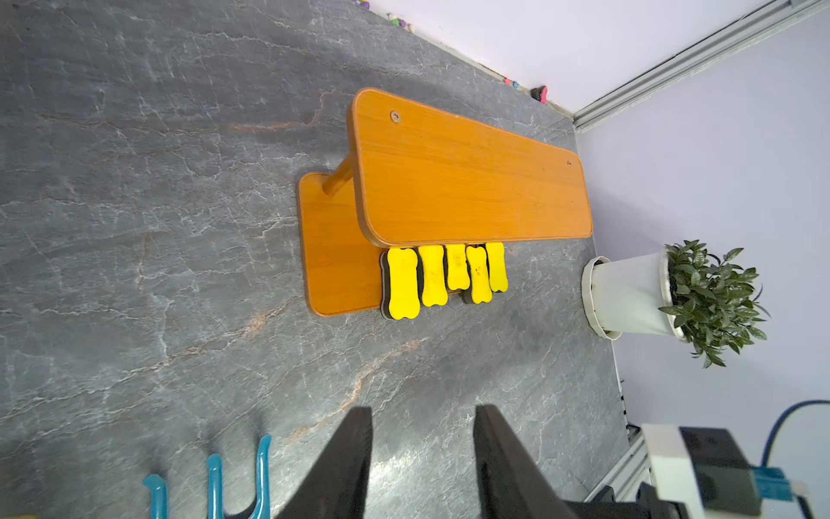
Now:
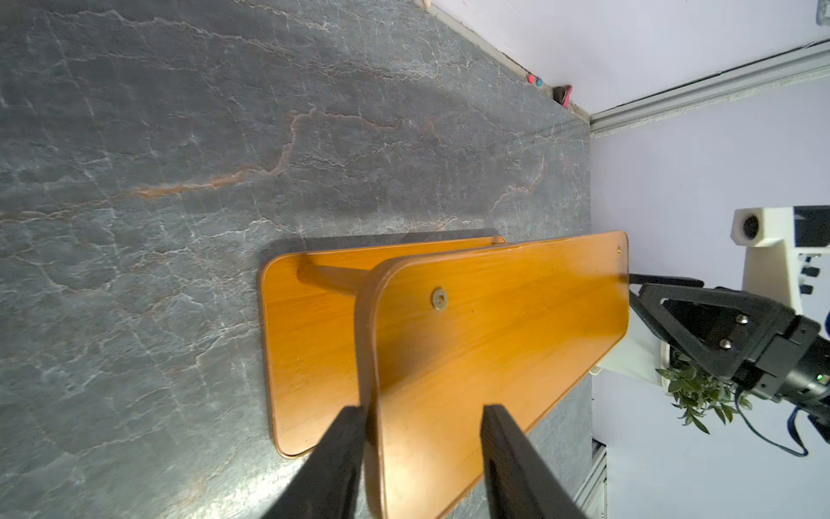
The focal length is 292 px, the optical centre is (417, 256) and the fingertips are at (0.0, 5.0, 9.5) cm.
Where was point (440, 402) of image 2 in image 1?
[399, 175]
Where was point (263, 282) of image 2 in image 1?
[300, 187]
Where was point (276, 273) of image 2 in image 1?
[309, 183]
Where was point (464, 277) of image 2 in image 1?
[413, 115]
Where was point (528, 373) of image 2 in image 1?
[476, 200]
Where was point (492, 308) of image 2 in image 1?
[436, 142]
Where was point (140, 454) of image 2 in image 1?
[229, 284]
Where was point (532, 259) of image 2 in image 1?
[469, 128]
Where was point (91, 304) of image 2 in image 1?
[206, 185]
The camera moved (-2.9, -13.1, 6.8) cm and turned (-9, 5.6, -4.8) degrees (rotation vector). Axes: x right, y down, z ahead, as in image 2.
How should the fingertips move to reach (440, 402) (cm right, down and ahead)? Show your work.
Same point in image 1: (399, 175)
Lens distortion: small
Without the rotation = (399, 175) rotated by (9, -5.6, 4.8) degrees = (377, 119)
Parallax in y = 119 − 402 = -283 px
Pixels from centre = 119 − 256 = -137 px
Depth = (focal length × move down − pixels from centre × move ahead) ÷ parallax = (292 × (-13.1) − (-137) × 6.8) ÷ (-283) = (-3825.2 − (-931.6)) ÷ (-283) = -2893.6 ÷ (-283) = 10.2 cm
Right of the camera ≈ 0.8 cm
Down from the camera ≈ 4.8 cm
From the fingertips = (right, down, depth) − fingertips = (0.8, 4.8, 10.2) − (0.0, 5.0, 9.5) = (0.8, -0.2, 0.7) cm
Would the fingertips close on that exact spot? maybe
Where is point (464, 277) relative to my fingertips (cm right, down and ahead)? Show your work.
Same point in image 1: (413, 115)
Lens distortion: small
Without the rotation = (413, 115) rotated by (9, -5.6, 4.8) degrees = (398, 51)
Parallax in y = 51 − 277 = -226 px
Pixels from centre = 51 − 256 = -205 px
Depth = (focal length × move down − pixels from centre × move ahead) ÷ parallax = (292 × (-13.1) − (-205) × 6.8) ÷ (-226) = (-3825.2 − (-1394)) ÷ (-226) = -2431.2 ÷ (-226) = 10.8 cm
Right of the camera = (x − centre x) × depth ÷ focal length = (464 − 417) × 10.8 ÷ 292 = 1.7 cm
Down from the camera = (y − centre y) × depth ÷ focal length = (277 − 256) × 10.8 ÷ 292 = 0.8 cm
From the fingertips = (right, down, depth) − fingertips = (1.7, 0.8, 10.8) − (0.0, 5.0, 9.5) = (1.7, -4.2, 1.3) cm
Would the fingertips close on that exact spot? no
